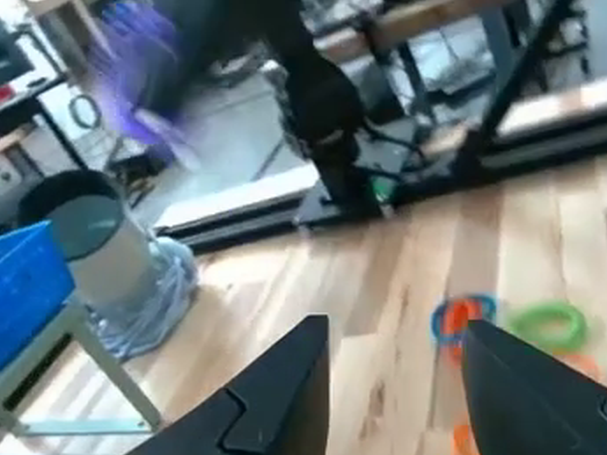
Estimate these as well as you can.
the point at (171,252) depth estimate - 0.67 meters.
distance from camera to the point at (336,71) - 0.58 meters.
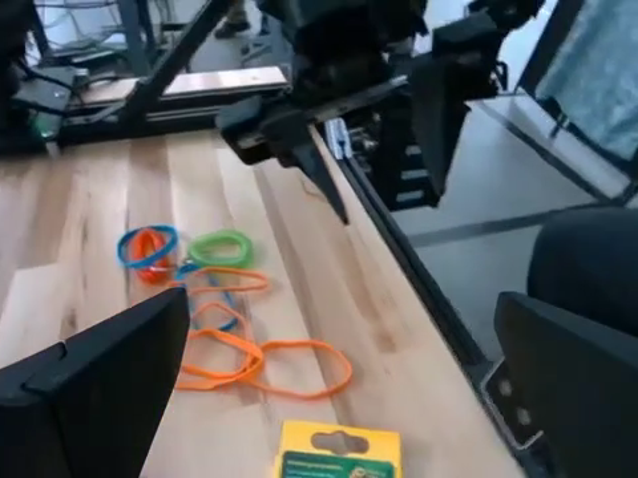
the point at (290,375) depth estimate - 0.29 meters.
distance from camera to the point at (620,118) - 1.98 meters.
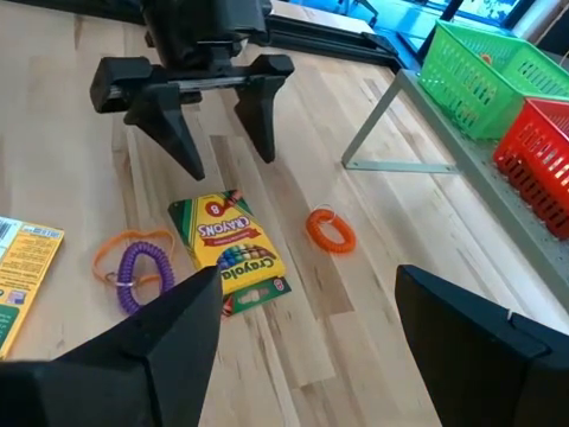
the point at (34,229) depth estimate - 0.28 meters.
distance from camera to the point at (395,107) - 0.64 meters.
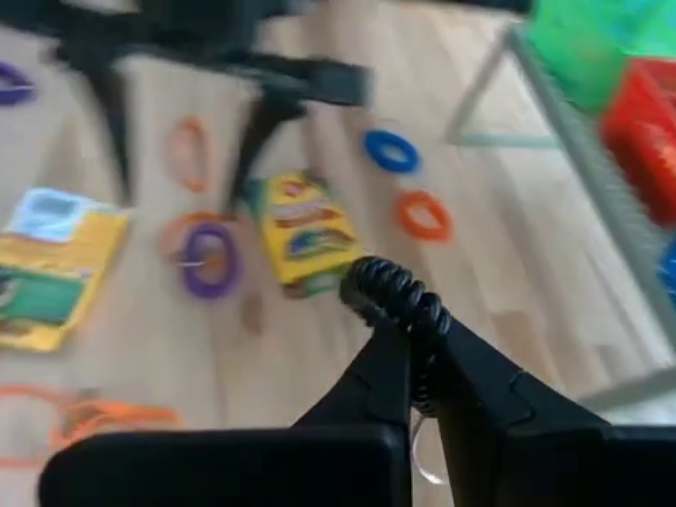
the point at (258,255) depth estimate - 0.37 meters.
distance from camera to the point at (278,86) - 0.24 meters.
